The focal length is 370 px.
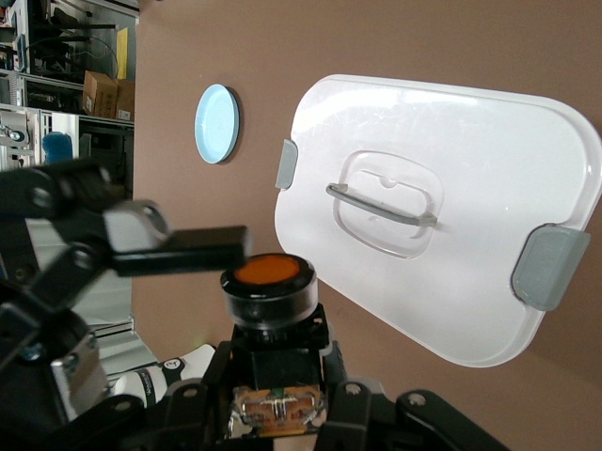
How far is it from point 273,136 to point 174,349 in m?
0.802

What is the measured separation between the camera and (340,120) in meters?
0.406

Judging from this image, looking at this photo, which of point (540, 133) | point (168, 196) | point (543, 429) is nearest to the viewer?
point (540, 133)

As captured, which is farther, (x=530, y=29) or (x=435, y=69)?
(x=435, y=69)

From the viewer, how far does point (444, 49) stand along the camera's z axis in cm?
47.4

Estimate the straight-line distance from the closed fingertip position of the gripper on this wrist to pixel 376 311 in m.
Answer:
0.245

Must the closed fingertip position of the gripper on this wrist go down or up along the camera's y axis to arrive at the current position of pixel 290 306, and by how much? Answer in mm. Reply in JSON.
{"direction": "up", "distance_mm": 32}

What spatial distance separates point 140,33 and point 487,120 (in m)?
1.308

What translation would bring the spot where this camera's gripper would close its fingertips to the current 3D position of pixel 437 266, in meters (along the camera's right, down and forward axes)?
(0.135, -0.023, 0.171)

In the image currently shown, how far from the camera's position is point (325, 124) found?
0.421m

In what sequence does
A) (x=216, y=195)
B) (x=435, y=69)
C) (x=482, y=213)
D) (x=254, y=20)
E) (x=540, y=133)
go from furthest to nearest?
1. (x=216, y=195)
2. (x=254, y=20)
3. (x=435, y=69)
4. (x=482, y=213)
5. (x=540, y=133)

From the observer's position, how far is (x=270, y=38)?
733 millimetres

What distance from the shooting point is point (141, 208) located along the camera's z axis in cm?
13.8

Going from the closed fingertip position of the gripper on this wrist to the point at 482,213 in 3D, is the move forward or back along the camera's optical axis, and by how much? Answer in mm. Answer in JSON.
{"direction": "forward", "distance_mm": 140}

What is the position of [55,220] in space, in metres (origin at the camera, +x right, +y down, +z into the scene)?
(-0.097, -0.003, 0.141)

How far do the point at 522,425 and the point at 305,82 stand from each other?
0.612 m

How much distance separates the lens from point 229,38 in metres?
0.838

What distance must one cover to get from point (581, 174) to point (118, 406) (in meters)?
0.304

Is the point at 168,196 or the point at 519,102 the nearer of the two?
the point at 519,102

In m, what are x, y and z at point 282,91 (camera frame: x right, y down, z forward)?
(-0.040, -0.266, 0.712)

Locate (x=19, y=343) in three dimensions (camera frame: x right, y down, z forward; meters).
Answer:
(-0.114, 0.047, 0.145)

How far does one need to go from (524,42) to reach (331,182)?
0.269m

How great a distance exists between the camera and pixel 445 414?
0.101 meters

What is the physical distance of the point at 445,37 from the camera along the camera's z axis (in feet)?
1.549

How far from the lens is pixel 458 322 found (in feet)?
1.061

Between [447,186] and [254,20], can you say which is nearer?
[447,186]

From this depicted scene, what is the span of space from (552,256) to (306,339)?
228 millimetres
